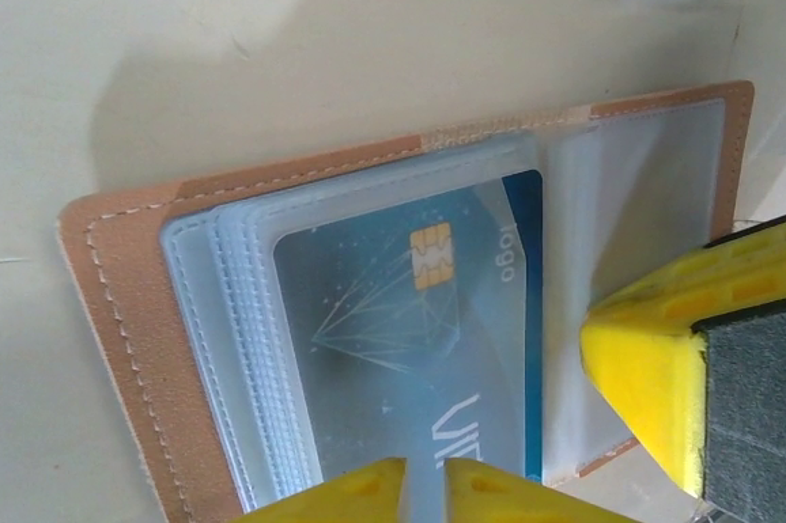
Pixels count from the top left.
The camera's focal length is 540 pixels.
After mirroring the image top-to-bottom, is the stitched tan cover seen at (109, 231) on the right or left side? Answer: left
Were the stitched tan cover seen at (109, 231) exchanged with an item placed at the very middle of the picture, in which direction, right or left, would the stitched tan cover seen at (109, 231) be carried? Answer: right
